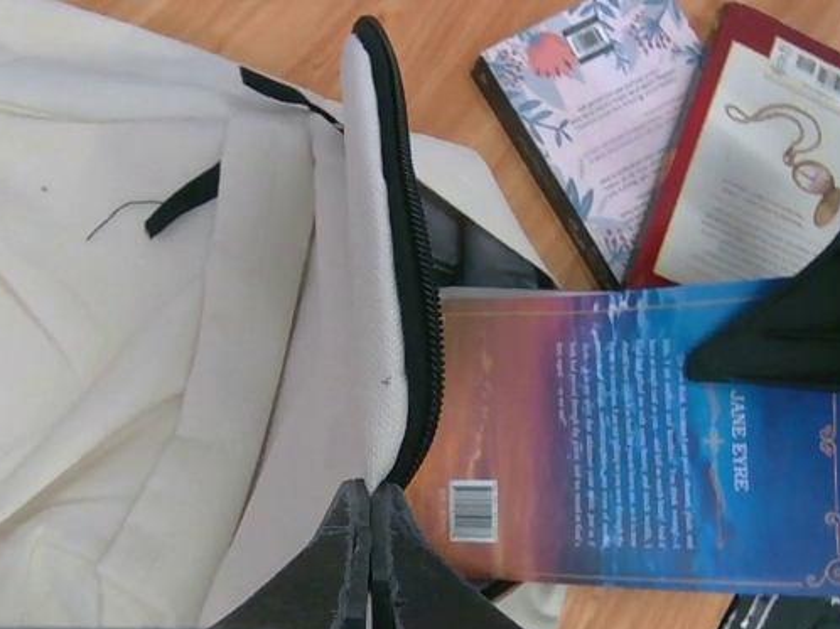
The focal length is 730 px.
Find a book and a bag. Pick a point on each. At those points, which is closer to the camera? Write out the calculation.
Book: pixel (586, 80), depth ≈ 42.8 cm
Bag: pixel (73, 346), depth ≈ 34.7 cm
Comparison: 34.7 < 42.8
Closer to the camera: bag
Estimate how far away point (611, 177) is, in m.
0.424
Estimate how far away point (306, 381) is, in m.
0.367
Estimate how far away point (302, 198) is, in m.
0.387
